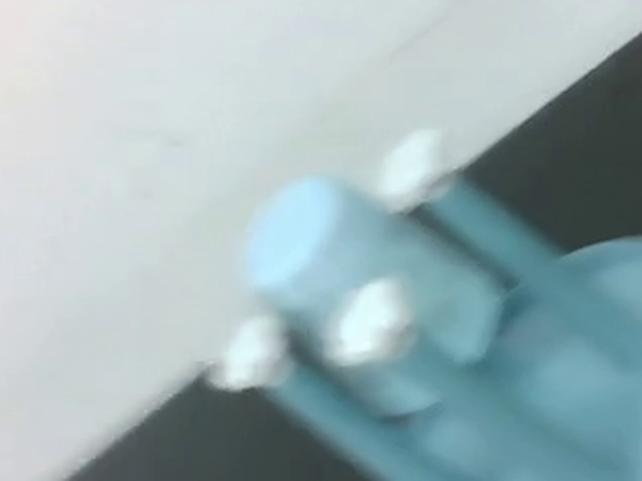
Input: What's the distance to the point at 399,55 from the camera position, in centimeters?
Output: ~58.3 centimeters
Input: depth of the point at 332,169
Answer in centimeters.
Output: ~62.8 centimeters
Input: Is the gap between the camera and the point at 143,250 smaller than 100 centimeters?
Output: Yep
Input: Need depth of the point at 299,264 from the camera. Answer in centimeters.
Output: ~39.9 centimeters
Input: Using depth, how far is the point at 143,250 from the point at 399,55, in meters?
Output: ~0.185 meters
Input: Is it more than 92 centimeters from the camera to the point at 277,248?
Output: Nope
